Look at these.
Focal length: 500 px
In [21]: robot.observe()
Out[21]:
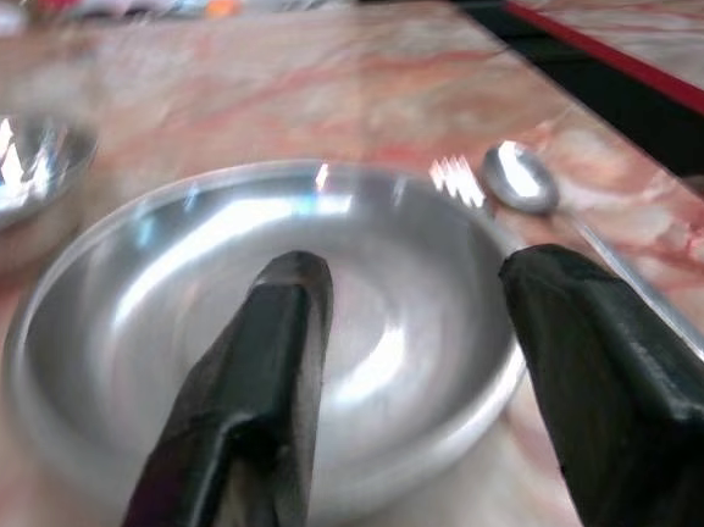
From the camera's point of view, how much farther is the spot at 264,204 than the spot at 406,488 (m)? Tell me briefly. It's 0.122 metres deeper.
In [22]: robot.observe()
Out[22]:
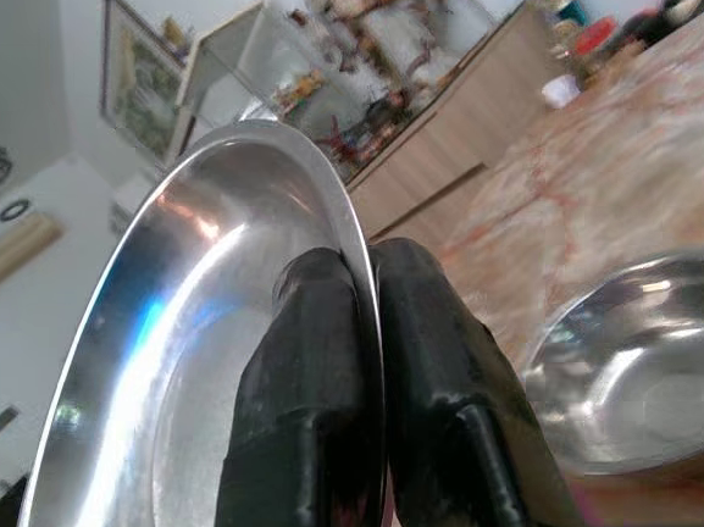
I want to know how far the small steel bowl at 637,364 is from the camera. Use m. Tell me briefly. Looks like 0.272 metres.
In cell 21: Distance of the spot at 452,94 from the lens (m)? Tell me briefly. Roughly 0.428 metres from the viewpoint.
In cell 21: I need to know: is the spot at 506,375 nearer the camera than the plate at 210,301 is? Yes
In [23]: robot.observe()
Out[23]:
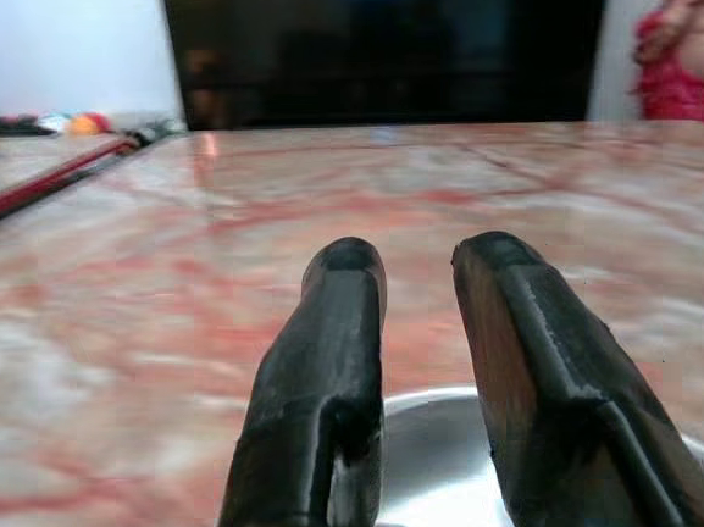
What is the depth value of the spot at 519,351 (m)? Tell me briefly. Somewhere near 0.065 metres.
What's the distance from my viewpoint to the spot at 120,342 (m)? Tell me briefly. That's 0.292 metres.
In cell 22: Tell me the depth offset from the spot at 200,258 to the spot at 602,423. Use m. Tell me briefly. By about 0.081 metres.
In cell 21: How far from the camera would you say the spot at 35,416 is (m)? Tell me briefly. 0.133 metres from the camera.
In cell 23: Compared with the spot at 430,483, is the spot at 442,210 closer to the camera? No
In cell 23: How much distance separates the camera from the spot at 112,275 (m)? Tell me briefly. Around 0.382 metres.
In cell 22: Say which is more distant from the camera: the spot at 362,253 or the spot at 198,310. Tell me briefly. That would be the spot at 198,310.
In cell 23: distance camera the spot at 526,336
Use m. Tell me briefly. It's roughly 0.065 metres from the lens.
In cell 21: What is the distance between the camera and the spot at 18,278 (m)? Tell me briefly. The spot at 18,278 sits about 0.216 metres away.
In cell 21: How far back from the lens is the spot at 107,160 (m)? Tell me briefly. I'd say 0.338 metres.
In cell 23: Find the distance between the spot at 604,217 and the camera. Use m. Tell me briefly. 0.442 metres from the camera.
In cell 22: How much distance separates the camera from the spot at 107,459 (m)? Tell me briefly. Roughly 0.195 metres from the viewpoint.
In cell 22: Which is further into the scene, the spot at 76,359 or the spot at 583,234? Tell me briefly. It would be the spot at 583,234.
